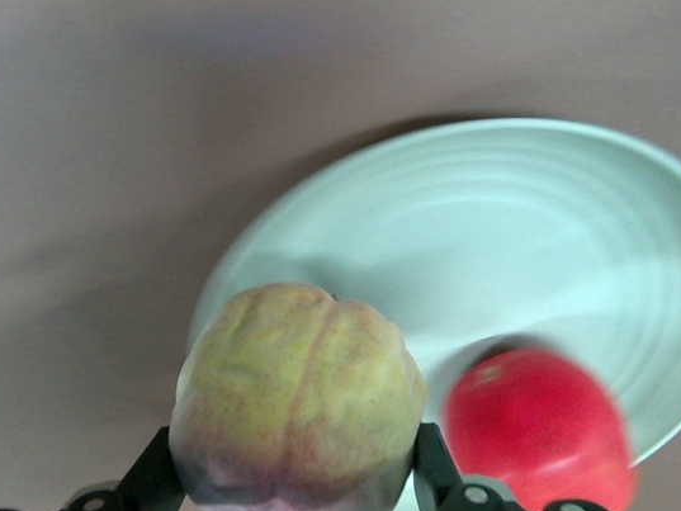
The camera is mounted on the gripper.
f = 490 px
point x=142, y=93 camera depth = 17 centimetres
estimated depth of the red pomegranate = 19 centimetres
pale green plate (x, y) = x=531, y=251
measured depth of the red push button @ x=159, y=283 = no red push button in this image
